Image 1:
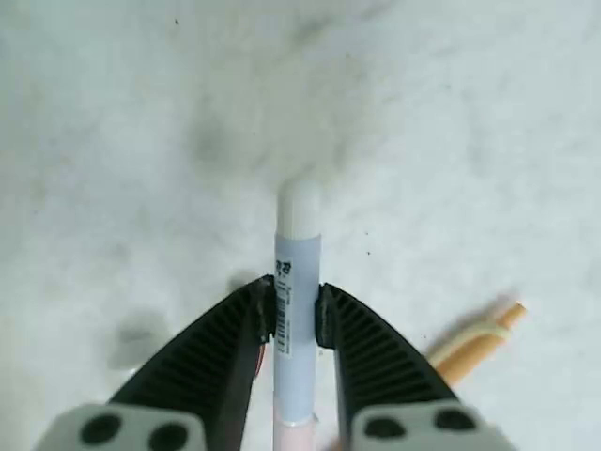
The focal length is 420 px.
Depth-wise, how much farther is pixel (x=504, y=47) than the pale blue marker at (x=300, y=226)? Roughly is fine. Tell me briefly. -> By about 27mm.
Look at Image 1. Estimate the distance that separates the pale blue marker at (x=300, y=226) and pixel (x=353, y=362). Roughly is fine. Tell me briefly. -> The distance is about 46mm.
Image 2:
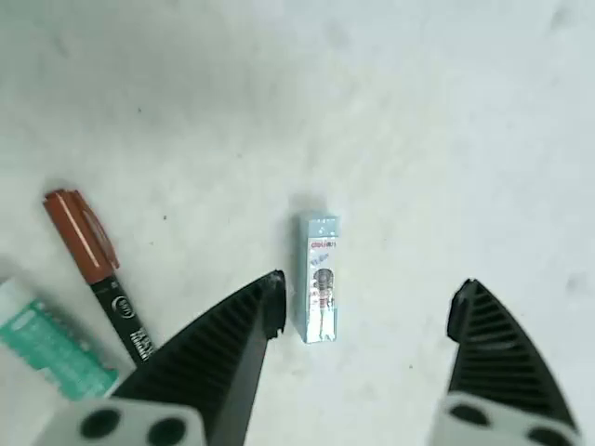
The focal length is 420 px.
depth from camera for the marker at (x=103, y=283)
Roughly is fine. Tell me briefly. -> Looks like 188mm.
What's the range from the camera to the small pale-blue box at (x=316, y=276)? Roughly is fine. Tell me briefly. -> Maybe 206mm.
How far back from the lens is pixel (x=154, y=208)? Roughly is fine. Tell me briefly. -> Around 198mm.
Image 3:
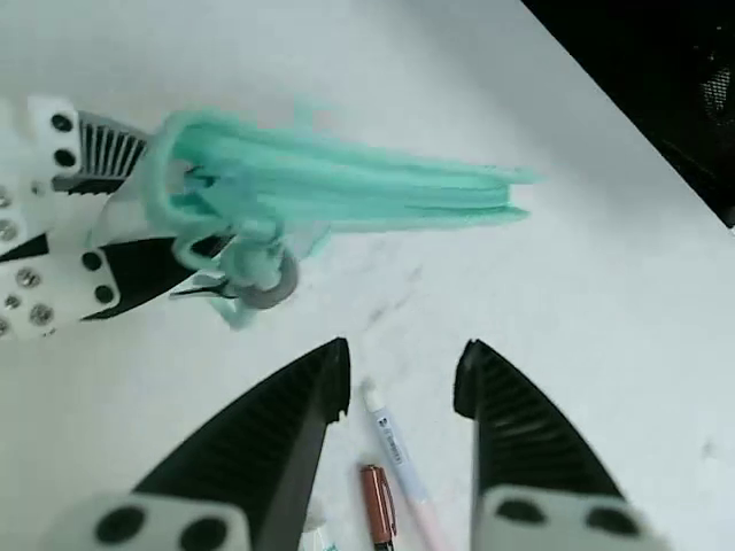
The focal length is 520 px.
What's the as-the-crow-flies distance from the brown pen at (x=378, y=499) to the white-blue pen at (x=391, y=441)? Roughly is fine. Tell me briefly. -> I get 37mm.
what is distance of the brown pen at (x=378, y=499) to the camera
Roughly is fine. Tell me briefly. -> Maybe 326mm.
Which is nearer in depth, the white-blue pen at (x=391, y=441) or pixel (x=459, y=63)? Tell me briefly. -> I'd say the white-blue pen at (x=391, y=441).
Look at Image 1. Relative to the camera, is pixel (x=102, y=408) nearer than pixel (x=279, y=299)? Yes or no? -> yes
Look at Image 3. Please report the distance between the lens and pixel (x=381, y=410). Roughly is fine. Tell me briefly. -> Looks like 348mm.
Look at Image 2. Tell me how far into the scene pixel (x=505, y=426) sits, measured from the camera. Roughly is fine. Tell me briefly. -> Close to 73mm.
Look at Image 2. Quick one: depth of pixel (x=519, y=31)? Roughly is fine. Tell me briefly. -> Roughly 237mm.
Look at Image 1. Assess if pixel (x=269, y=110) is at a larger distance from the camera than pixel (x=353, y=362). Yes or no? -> yes
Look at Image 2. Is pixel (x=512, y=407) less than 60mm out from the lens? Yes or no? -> no
